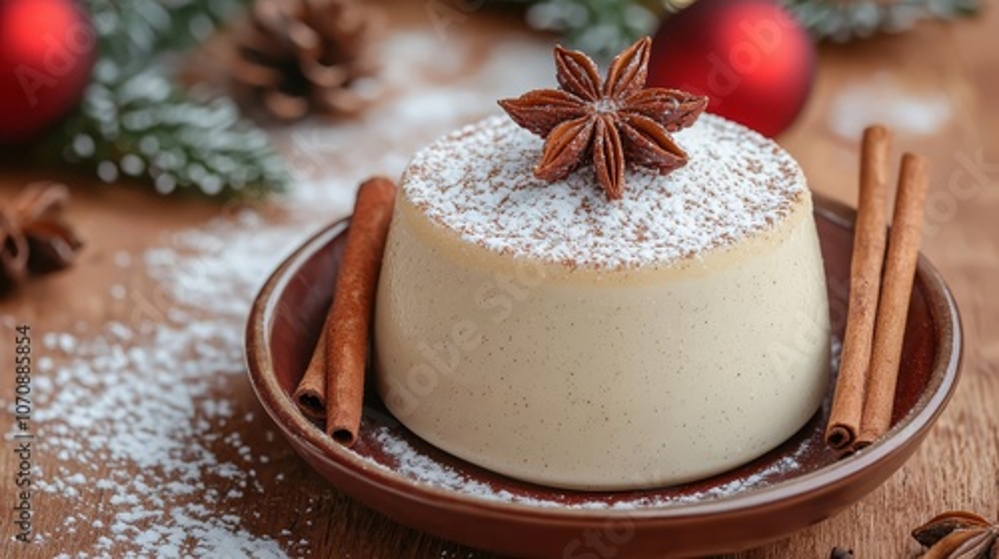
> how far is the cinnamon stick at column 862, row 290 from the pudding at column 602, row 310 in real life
65 mm
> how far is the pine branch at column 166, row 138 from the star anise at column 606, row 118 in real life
171 mm
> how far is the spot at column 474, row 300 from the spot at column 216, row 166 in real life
156 mm
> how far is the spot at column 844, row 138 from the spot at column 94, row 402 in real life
217 mm
